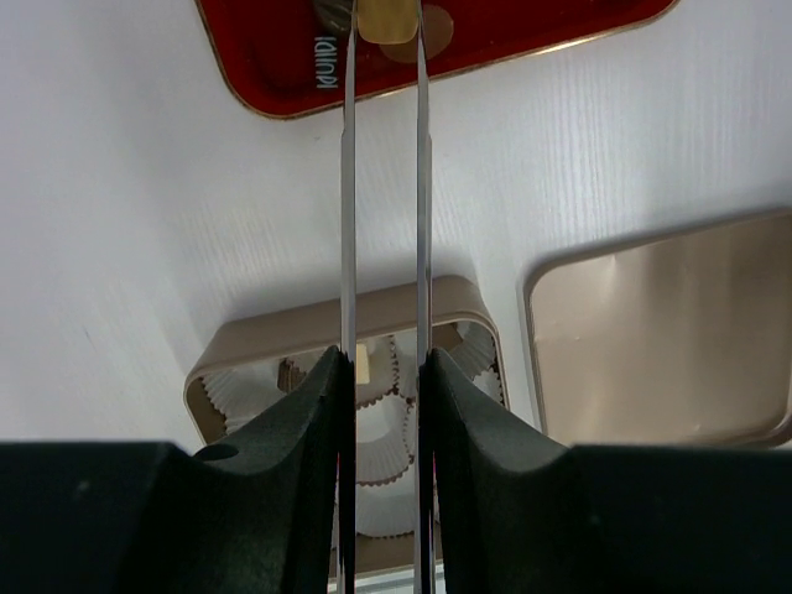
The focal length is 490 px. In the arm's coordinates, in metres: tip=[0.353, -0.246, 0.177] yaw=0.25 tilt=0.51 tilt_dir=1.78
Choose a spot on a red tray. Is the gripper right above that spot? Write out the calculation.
Red tray: pixel (262, 37)
Where the gripper would land: (381, 234)
Gap right in the picture: about -0.062 m
Gap up in the picture: about 0.108 m
Picture right, in the arm's axes = (cos(yaw), sin(yaw)) = (cos(0.25), sin(0.25)) = (0.969, 0.247)
Picture up, in the arm's axes = (-sin(yaw), cos(yaw)) = (-0.247, 0.969)
Move = gap right * picture right + gap up * picture up = -0.062 * (0.969, 0.247) + 0.108 * (-0.247, 0.969) = (-0.087, 0.089) m
Target = tip + move = (0.353, -0.246) + (-0.087, 0.089) = (0.266, -0.157) m
Distance to move = sqrt((-0.087)^2 + 0.089^2) = 0.124 m
Lined up (within 0.02 m)? 0.124 >= 0.02, so no
